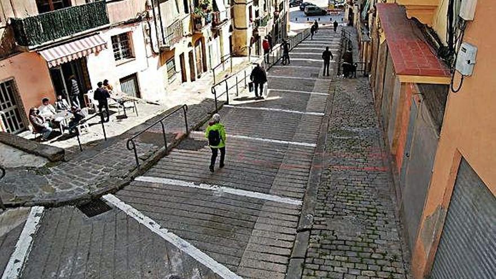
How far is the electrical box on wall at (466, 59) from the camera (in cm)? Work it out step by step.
Endpoints: (470, 43), (462, 75)
Physical size ≈ 35.8 cm
Size in the image = √((470 − 462)² + (75 − 43)²) = 33 px
Focal length ≈ 400 px
Depth = focal length × physical size / size in the image = 400 × 35.8 / 33 = 433.9 cm
